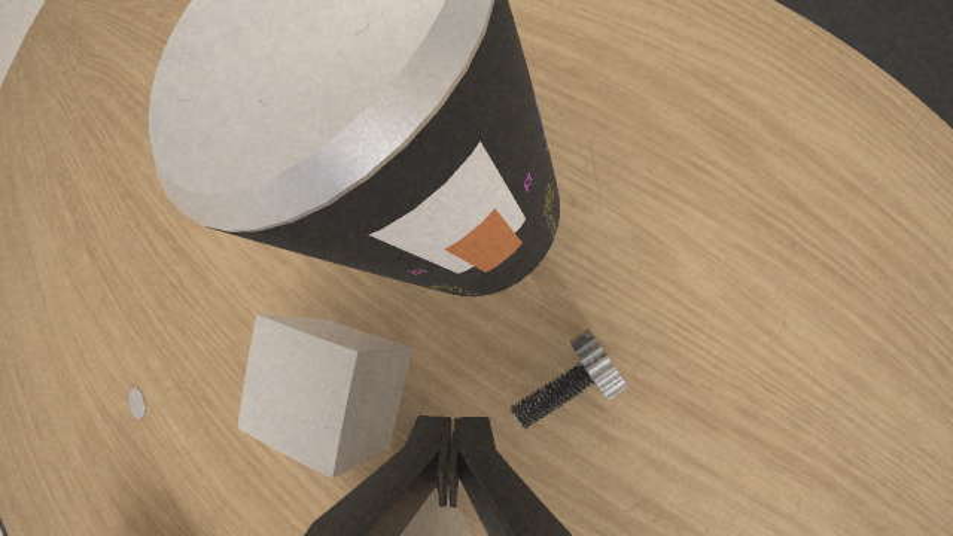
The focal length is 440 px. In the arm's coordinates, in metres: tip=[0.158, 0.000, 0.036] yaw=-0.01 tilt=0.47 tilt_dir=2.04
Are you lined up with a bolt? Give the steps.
Bolt: at (572, 383)
Going straight down, the gripper lands at: (473, 417)
Offset right in the picture ~ 0.038 m
Offset up in the picture ~ 0.015 m
Picture right, in the arm's axes = (cos(yaw), sin(yaw)) = (cos(-0.01), sin(-0.01)) = (1.000, -0.010)
Picture up, in the arm's axes = (-sin(yaw), cos(yaw)) = (0.010, 1.000)
Move = offset right * picture right + offset up * picture up = 0.038 * (1.000, -0.010) + 0.015 * (0.010, 1.000) = (0.038, 0.015) m
Target = tip + move = (0.158, 0.000) + (0.038, 0.015) = (0.196, 0.015) m
Length of the move = sqrt(0.038**2 + 0.015**2) = 0.041 m
Lined up (within 0.02 m)? 0.041 >= 0.02, so no
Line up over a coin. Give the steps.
Coin: at (137, 402)
Going straight down, the gripper lands at: (473, 417)
Offset right in the picture ~ -0.218 m
Offset up in the picture ~ -0.022 m (measured parallel to the ground, though from here the point appears above the landing spot)
Picture right, in the arm's axes = (cos(yaw), sin(yaw)) = (cos(-0.01), sin(-0.01)) = (1.000, -0.010)
Picture up, in the arm's axes = (-sin(yaw), cos(yaw)) = (0.010, 1.000)
Move = offset right * picture right + offset up * picture up = -0.218 * (1.000, -0.010) + (-0.022) * (0.010, 1.000) = (-0.218, -0.020) m
Target = tip + move = (0.158, 0.000) + (-0.218, -0.020) = (-0.060, -0.020) m
Length of the move = sqrt((-0.218)**2 + (-0.020)**2) = 0.219 m
Lined up before moving (within 0.02 m)? 0.219 >= 0.02, so no
